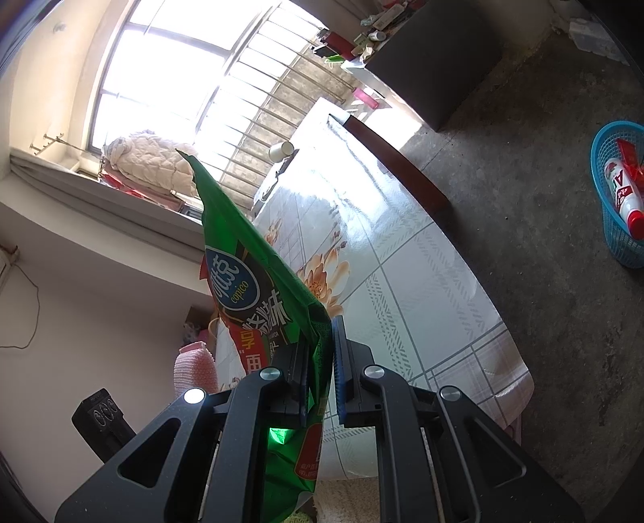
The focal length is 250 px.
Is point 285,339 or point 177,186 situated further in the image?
point 177,186

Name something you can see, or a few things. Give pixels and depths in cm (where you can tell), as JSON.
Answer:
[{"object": "blue basket", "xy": [604, 161]}, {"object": "green crisp bag", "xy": [250, 278], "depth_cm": 9.3}]

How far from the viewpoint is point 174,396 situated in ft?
4.406

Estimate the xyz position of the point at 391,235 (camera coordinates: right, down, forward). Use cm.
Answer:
(5.8, -2.4, 19.6)

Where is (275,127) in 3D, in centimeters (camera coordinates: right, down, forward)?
(-39.8, -125.2, 198.3)

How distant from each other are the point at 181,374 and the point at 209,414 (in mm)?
177

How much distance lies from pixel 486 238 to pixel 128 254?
5.469 feet

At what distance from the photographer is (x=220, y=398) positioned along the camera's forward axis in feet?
0.224

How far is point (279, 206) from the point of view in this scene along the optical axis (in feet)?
1.636

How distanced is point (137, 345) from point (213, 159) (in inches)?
70.39

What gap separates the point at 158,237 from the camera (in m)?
1.300

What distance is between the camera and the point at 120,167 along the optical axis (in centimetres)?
138.0

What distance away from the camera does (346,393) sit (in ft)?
0.216

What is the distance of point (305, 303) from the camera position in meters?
0.086

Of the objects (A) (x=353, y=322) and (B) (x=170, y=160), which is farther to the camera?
(B) (x=170, y=160)

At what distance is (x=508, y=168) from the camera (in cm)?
53.5

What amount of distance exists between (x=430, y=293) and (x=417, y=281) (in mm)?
15

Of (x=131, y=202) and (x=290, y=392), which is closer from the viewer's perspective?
(x=290, y=392)
